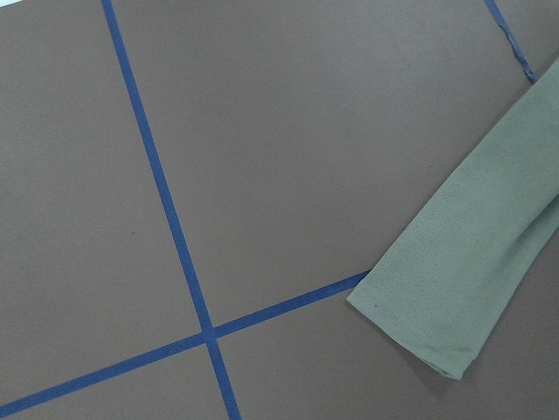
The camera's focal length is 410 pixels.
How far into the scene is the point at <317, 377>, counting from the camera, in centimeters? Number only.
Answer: 36.1
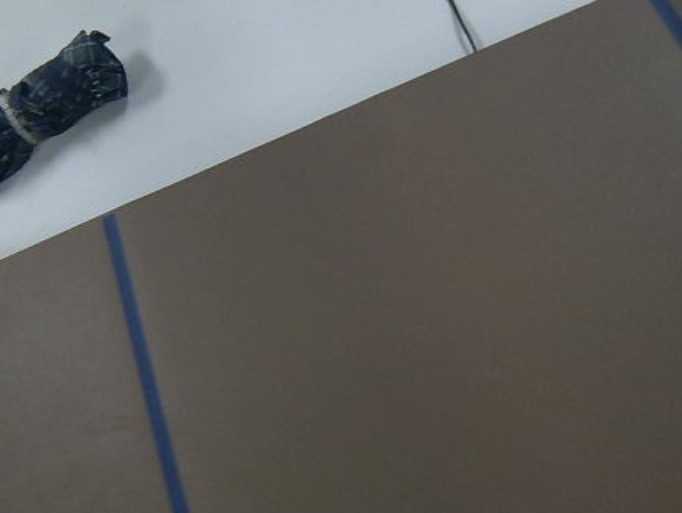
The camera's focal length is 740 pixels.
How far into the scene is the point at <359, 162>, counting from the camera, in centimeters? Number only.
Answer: 49.1
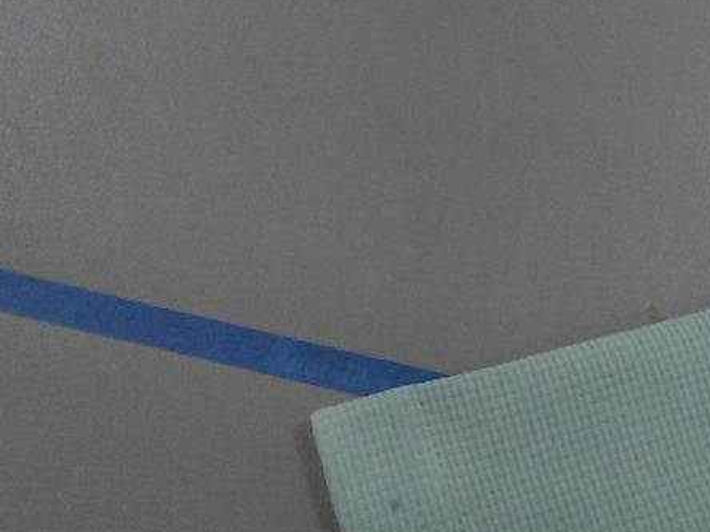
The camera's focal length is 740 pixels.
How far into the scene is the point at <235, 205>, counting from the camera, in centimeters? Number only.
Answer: 19.0
